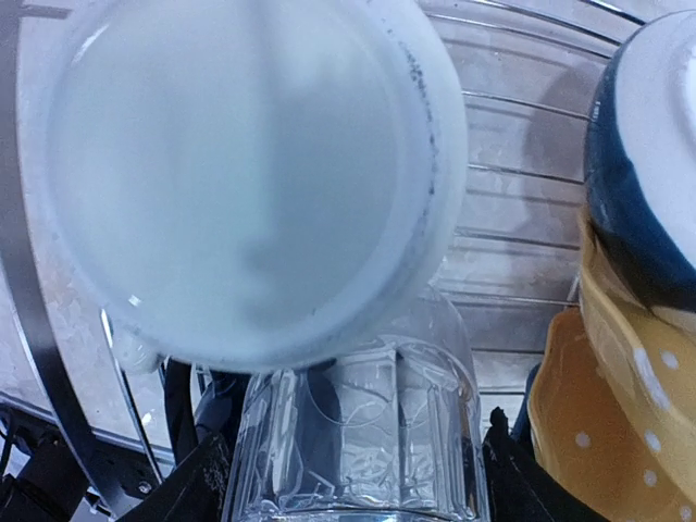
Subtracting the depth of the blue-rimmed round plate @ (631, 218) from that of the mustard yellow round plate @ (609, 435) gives 0.038 m.
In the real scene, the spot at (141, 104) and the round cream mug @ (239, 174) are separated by 0.024 m, point to point.
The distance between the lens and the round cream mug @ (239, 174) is 0.068 m.
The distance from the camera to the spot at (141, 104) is 0.062 m.
